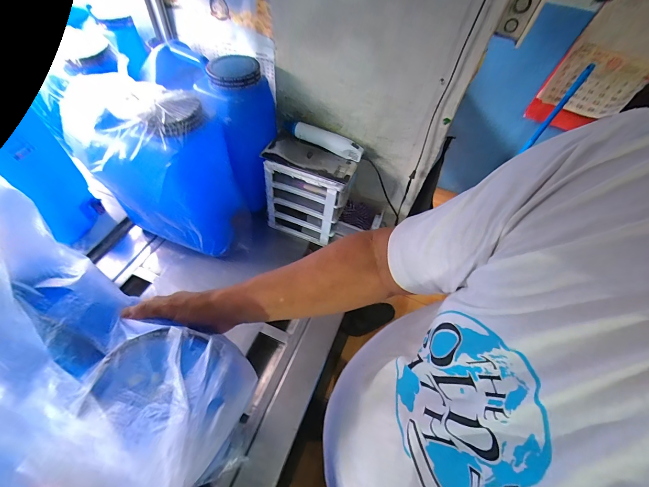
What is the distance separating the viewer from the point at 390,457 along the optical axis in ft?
0.924

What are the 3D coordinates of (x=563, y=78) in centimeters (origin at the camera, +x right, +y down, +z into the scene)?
(98.9, -68.2, 122.3)

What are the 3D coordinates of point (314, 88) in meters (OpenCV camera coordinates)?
(-0.024, -0.358, 0.684)

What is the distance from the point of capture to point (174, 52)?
0.675 metres

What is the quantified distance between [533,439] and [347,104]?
67.4 centimetres

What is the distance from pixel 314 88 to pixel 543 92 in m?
1.205

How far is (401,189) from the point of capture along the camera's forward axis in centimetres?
82.4

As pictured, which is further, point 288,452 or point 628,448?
point 288,452

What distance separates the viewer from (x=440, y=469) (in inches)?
9.67

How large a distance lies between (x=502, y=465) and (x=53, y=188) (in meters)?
1.025

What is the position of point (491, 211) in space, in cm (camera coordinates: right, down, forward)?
(13.2, -2.5, 23.4)

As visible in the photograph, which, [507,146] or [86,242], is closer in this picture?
[86,242]

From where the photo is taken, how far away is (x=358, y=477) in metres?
0.303

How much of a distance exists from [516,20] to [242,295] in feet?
2.029

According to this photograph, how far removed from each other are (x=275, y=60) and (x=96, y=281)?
0.592 meters

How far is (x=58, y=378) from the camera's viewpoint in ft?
0.834

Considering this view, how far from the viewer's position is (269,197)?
82.7cm

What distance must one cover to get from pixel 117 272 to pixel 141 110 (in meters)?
0.530

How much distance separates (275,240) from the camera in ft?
3.056

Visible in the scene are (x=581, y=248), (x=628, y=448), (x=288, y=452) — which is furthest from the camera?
(x=288, y=452)

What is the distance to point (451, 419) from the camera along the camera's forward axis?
0.754 ft

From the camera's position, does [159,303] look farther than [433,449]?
Yes

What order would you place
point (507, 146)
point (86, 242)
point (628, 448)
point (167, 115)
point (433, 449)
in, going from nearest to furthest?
1. point (628, 448)
2. point (433, 449)
3. point (167, 115)
4. point (86, 242)
5. point (507, 146)
